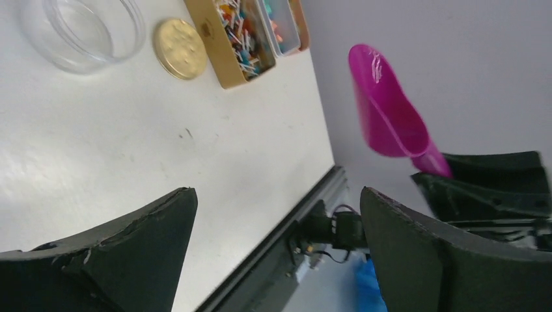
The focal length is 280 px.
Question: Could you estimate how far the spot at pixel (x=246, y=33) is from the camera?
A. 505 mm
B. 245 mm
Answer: A

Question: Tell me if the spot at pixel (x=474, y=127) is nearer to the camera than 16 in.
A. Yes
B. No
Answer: B

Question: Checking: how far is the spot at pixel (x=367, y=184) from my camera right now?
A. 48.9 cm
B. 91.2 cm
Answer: B

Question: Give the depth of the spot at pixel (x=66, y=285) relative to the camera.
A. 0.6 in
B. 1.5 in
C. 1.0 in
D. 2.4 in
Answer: D

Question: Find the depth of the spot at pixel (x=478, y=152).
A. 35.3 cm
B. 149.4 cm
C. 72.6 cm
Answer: C

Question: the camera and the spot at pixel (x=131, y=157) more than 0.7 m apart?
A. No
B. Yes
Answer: A

